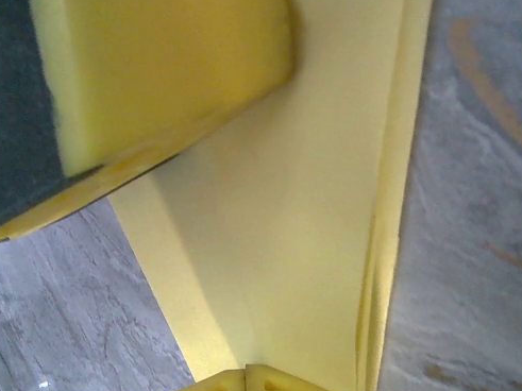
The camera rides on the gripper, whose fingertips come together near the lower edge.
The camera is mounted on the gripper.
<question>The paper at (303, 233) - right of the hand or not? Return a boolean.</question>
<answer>True</answer>
